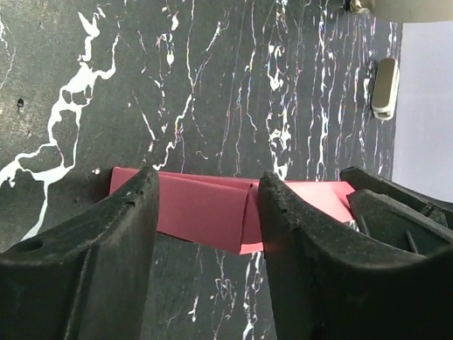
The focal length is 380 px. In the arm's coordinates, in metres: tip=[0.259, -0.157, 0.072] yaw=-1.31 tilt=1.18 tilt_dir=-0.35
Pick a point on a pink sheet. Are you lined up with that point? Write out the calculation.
Pink sheet: at (207, 217)
Going straight down, the gripper lands at: (199, 178)
Offset right in the picture ≈ 0.000 m
Offset up in the picture ≈ -0.016 m
Picture right, in the arm's axes = (cos(yaw), sin(yaw)) = (cos(-1.31), sin(-1.31)) = (0.258, -0.966)
Picture up, in the arm's axes = (-sin(yaw), cos(yaw)) = (0.966, 0.258)
Move = offset right × picture right + offset up × picture up = 0.000 × (0.258, -0.966) + (-0.016) × (0.966, 0.258) = (-0.015, -0.004) m
New position = tip + move = (0.259, -0.157) + (-0.015, -0.004) = (0.244, -0.161) m
Length of the move = √((-0.015)² + (-0.004)²) = 0.016 m
Lined up (within 0.02 m)? 0.016 < 0.02, so yes
